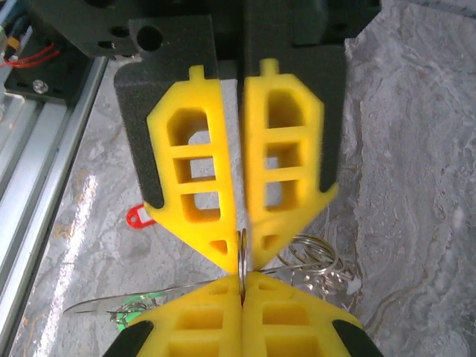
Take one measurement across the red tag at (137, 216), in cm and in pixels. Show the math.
Actual size ≈ 2.2 cm
Opposite edges: (131, 208), (144, 226)
Size in the image = √((144 - 131)² + (226 - 208)²) = 22 px
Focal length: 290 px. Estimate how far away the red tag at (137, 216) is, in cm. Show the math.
Depth = focal length · actual size / size in the image = 290 · 2.2 / 22 = 29.0 cm
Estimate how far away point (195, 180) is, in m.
0.084
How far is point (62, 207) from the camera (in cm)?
26.6
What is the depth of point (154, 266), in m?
0.262
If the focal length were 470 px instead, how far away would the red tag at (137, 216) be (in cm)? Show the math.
Depth = focal length · actual size / size in the image = 470 · 2.2 / 22 = 47.0 cm
